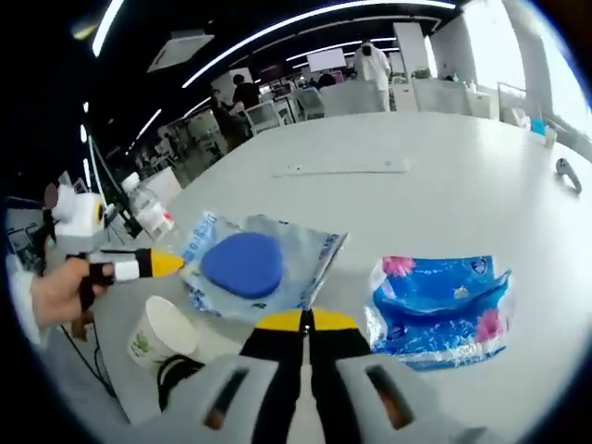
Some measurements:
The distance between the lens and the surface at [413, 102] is 206.5 centimetres.
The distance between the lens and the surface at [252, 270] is 18.7 centimetres.
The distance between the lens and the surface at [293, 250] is 19.3 centimetres.
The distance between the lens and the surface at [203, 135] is 408.6 centimetres.
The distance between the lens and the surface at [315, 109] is 229.4 centimetres.
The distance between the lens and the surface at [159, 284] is 26.7 centimetres.
